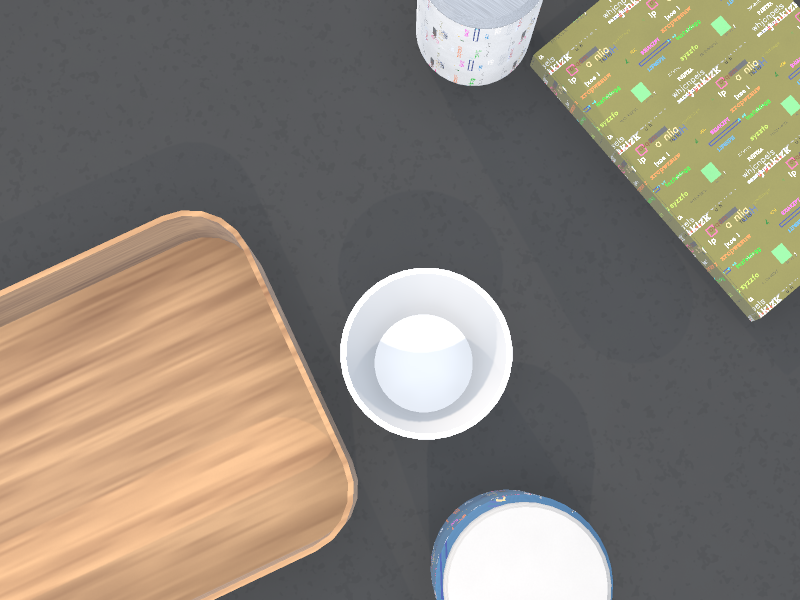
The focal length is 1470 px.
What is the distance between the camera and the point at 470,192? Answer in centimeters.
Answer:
I'd estimate 84 centimetres.
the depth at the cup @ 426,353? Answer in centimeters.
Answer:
Approximately 83 centimetres.
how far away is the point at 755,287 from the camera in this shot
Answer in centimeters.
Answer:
81 centimetres or so.
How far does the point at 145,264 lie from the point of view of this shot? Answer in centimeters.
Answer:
It's about 83 centimetres away.
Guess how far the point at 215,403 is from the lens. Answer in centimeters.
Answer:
Somewhere near 83 centimetres.
